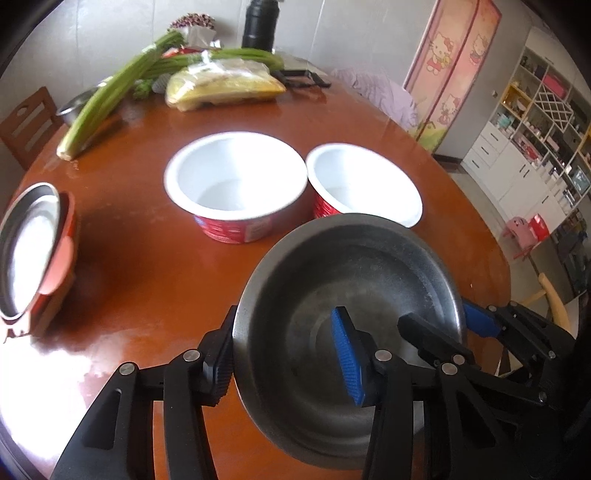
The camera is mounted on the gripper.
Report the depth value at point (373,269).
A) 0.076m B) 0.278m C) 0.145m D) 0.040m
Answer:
C
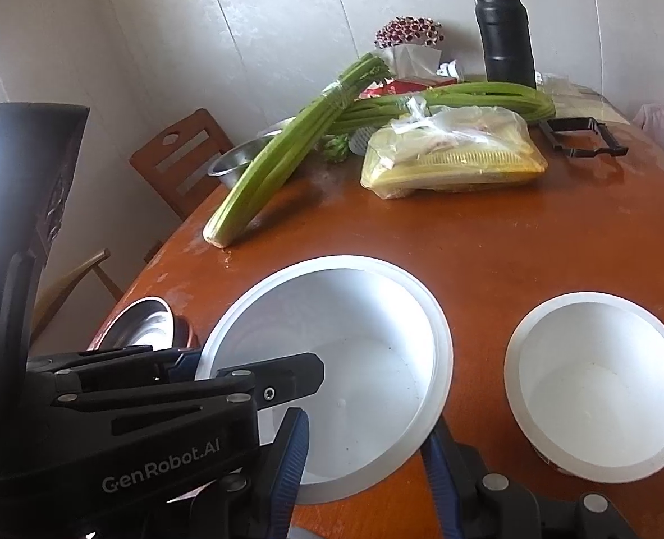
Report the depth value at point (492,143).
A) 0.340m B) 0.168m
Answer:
A
